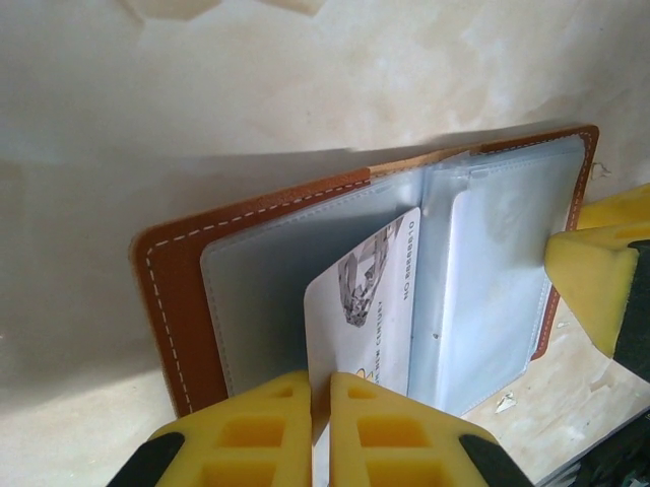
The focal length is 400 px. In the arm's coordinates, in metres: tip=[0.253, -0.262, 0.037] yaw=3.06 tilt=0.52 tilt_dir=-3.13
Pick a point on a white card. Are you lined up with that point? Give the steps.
White card: pixel (366, 294)
Going straight down, the gripper lands at: (289, 351)
Offset right in the image: about 0.018 m
Offset up in the image: about 0.017 m
Image right, in the arm's axes = (cos(yaw), sin(yaw)) = (cos(3.06), sin(3.06)) = (-0.997, 0.082)
Image up, in the arm's axes = (-sin(yaw), cos(yaw)) = (-0.082, -0.997)
Move = offset right * image right + offset up * image up = 0.018 * (-0.997, 0.082) + 0.017 * (-0.082, -0.997) = (-0.019, -0.015) m
Goal = tip + move = (0.253, -0.262) + (-0.019, -0.015) = (0.234, -0.277) m
Length of the move = sqrt((-0.019)^2 + (-0.015)^2) = 0.024 m
Lined up (within 0.02 m)? 0.024 >= 0.02, so no
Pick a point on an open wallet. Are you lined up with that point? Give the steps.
Open wallet: pixel (168, 304)
Going straight down, the gripper lands at: (289, 351)
Offset right in the image: about -0.028 m
Offset up in the image: about 0.021 m
Image right, in the arm's axes = (cos(yaw), sin(yaw)) = (cos(3.06), sin(3.06)) = (-0.997, 0.082)
Image up, in the arm's axes = (-sin(yaw), cos(yaw)) = (-0.082, -0.997)
Move = offset right * image right + offset up * image up = -0.028 * (-0.997, 0.082) + 0.021 * (-0.082, -0.997) = (0.026, -0.023) m
Goal = tip + move = (0.253, -0.262) + (0.026, -0.023) = (0.279, -0.285) m
Length of the move = sqrt(0.026^2 + (-0.023)^2) = 0.035 m
Lined up (within 0.02 m)? 0.035 >= 0.02, so no
